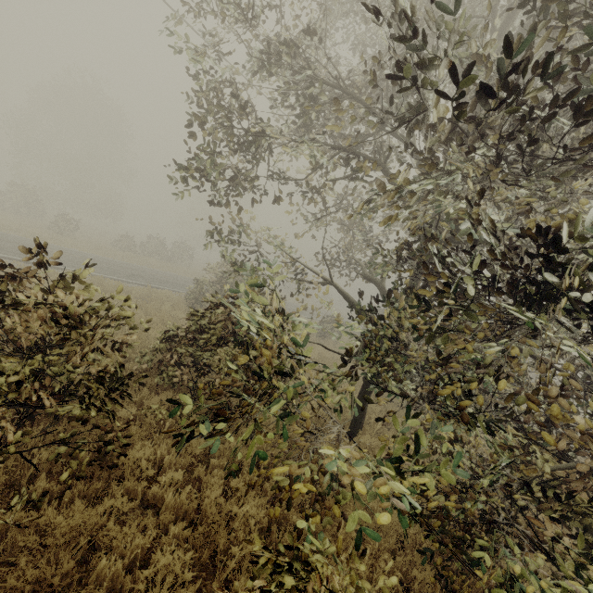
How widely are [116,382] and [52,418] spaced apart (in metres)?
2.66

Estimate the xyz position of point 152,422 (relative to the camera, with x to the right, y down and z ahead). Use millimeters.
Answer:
(-2785, 2444, 5730)

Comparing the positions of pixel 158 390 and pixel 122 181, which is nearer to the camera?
pixel 158 390

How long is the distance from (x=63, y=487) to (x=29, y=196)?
114 feet

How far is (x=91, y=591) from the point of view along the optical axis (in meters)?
2.96

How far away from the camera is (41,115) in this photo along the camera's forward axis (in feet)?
114

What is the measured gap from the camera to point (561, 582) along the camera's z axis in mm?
2607

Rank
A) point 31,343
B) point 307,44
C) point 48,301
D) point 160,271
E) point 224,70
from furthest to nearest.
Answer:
point 160,271, point 307,44, point 224,70, point 31,343, point 48,301

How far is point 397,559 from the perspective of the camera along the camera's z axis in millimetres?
4504

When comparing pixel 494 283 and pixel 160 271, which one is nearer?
pixel 494 283

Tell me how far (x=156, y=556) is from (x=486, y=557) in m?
3.55

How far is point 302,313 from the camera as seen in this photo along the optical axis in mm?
29719

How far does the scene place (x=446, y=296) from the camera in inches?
123

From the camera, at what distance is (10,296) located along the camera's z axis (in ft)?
12.7

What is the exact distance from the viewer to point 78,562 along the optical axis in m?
3.27

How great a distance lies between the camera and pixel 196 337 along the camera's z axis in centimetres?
612

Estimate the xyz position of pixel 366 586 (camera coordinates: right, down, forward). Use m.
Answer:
(0.47, 1.93, 1.98)

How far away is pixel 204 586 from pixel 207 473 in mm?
1861

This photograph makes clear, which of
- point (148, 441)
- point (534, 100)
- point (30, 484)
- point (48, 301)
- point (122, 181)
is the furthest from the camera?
point (122, 181)
